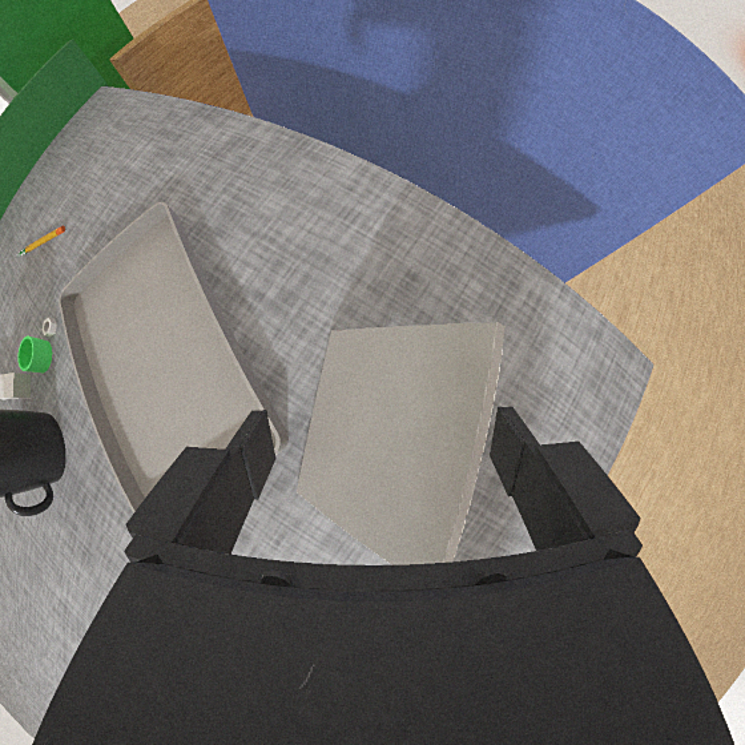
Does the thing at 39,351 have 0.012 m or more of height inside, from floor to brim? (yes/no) Yes.
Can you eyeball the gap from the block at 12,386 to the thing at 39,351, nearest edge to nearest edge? Approximately 0.019 m.
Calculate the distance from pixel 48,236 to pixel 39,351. Approximately 0.170 m.
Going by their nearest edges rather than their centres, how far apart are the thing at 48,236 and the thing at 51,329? Approximately 0.120 m.
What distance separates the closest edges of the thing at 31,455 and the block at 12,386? Approximately 0.027 m.
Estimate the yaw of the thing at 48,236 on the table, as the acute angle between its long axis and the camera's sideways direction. Approximately 6 deg.
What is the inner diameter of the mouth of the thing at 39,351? Approximately 0.035 m.
